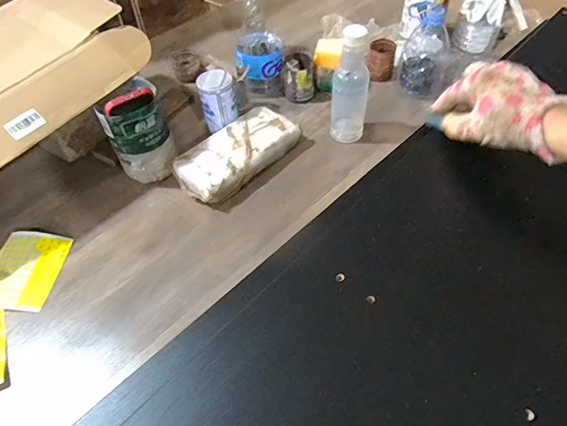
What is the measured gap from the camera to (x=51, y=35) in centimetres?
69.7

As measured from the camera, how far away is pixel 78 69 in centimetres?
66.6

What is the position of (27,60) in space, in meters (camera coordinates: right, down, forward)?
(-0.445, -0.266, 0.681)

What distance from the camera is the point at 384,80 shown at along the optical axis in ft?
3.003

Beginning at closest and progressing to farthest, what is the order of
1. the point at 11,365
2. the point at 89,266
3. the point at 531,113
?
1. the point at 531,113
2. the point at 11,365
3. the point at 89,266

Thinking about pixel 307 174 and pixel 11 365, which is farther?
pixel 307 174

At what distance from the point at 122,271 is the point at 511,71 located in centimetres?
57.7

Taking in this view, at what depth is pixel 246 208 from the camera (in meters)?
0.693

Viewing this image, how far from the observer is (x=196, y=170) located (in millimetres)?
680

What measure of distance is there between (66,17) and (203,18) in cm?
55.1

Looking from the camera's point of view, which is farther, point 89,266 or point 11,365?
point 89,266

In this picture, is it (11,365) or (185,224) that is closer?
(11,365)

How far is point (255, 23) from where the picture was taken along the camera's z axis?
0.943 meters

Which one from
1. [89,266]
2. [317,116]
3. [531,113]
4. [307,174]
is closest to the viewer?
[531,113]

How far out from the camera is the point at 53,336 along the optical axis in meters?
0.550

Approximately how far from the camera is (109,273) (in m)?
0.616

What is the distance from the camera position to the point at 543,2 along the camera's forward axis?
1.058 metres

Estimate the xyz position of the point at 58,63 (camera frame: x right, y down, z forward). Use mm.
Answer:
(-386, -256, 671)

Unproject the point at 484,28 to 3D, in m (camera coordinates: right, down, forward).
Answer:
(0.473, -0.434, 0.920)

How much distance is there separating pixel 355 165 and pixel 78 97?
1.624ft

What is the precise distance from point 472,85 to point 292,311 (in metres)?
0.287

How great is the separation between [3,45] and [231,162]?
0.466 meters

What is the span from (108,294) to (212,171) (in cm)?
25.3
